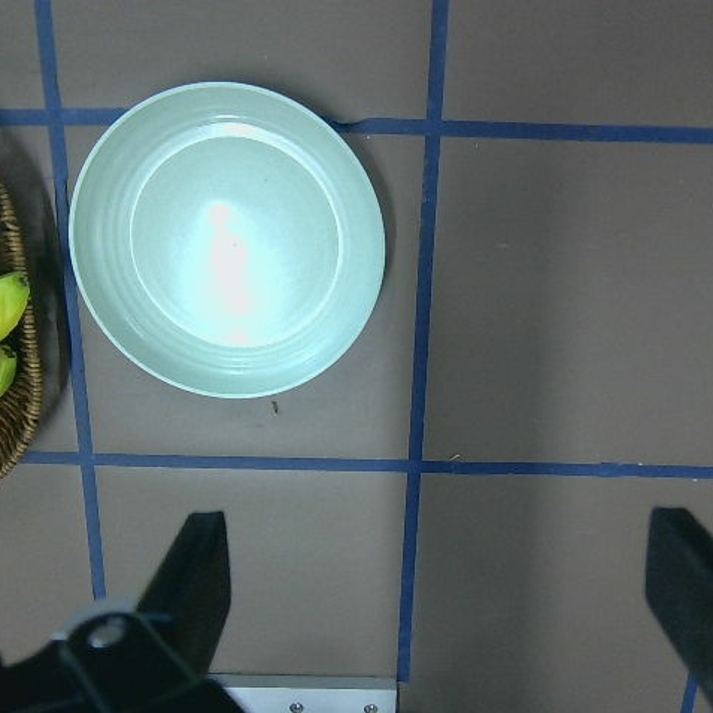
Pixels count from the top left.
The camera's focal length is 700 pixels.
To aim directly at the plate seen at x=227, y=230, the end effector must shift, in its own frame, up.
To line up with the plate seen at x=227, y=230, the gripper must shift left.
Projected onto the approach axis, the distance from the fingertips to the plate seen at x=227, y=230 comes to 30.7 centimeters.
